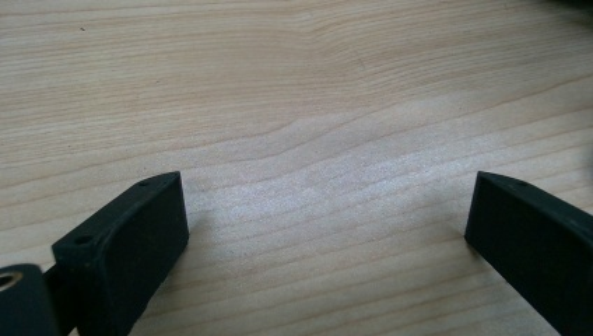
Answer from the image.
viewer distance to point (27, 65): 162 mm.
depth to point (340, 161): 153 mm.
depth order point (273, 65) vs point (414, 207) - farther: Point (273, 65).
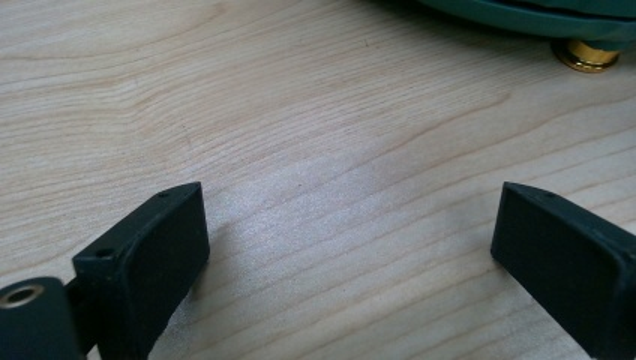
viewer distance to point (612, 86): 130 mm.
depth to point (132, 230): 64 mm.
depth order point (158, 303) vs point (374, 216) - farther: Point (374, 216).
